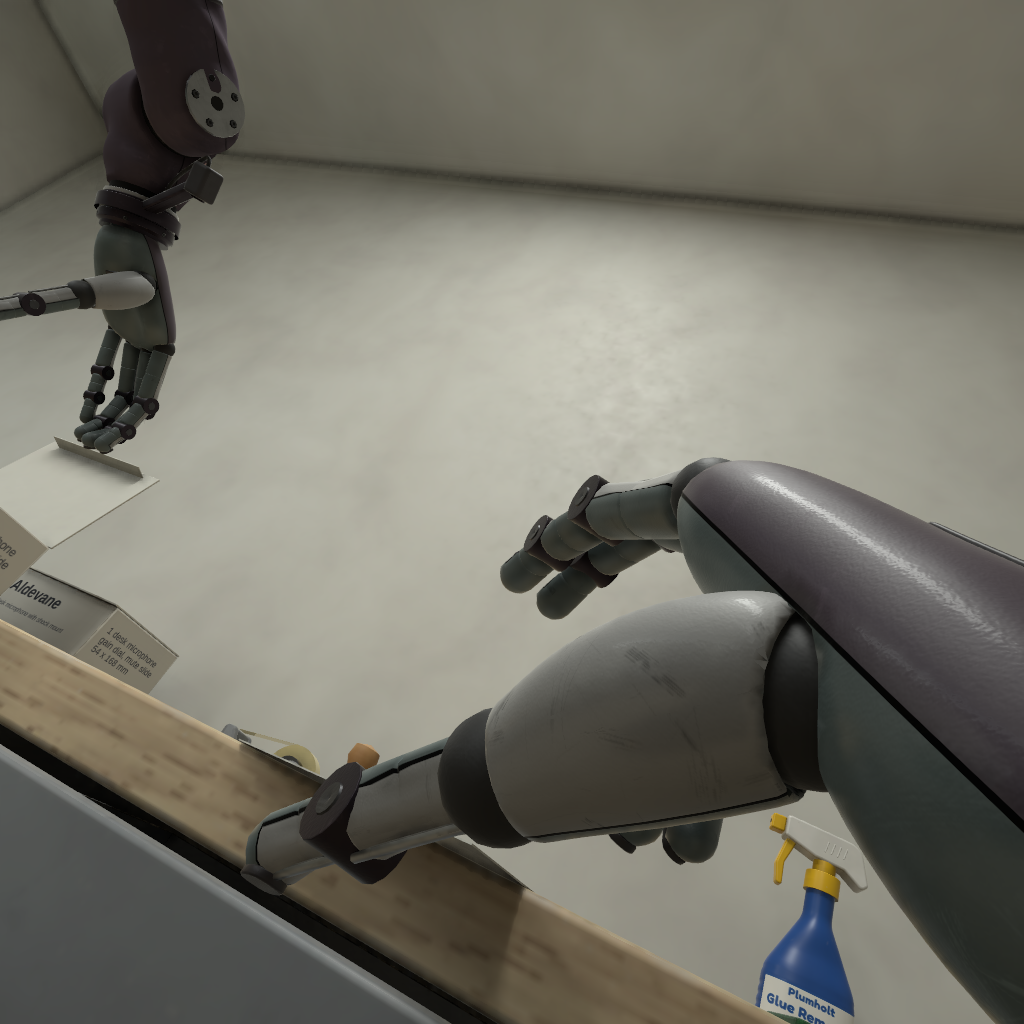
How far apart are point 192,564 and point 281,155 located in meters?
1.857

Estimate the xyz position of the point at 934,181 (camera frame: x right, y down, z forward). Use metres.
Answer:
(1.049, -0.821, 1.564)

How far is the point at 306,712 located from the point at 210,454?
683mm

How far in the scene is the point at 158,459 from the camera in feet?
4.553

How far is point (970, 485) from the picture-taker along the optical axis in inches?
43.46

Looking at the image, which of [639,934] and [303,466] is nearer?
[639,934]

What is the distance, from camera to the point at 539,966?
0.206 m

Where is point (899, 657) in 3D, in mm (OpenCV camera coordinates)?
(40, 15, 64)

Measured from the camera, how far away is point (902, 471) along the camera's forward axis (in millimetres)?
1139

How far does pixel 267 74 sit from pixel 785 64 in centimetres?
164.9

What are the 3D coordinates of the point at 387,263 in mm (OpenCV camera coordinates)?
(-357, -712, 1803)

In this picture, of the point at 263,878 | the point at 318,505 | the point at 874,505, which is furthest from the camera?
the point at 318,505

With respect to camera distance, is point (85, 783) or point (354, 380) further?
point (354, 380)

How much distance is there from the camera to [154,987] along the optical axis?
0.186 meters

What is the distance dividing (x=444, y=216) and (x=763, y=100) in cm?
92.2

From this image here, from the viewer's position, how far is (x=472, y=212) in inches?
76.24

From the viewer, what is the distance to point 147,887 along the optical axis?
0.665 ft

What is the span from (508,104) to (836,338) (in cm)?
119.4

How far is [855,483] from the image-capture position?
1.134 meters

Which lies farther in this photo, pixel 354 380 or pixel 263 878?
pixel 354 380

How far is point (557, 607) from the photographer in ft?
0.746

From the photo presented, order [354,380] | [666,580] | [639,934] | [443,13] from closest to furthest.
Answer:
1. [639,934]
2. [666,580]
3. [354,380]
4. [443,13]
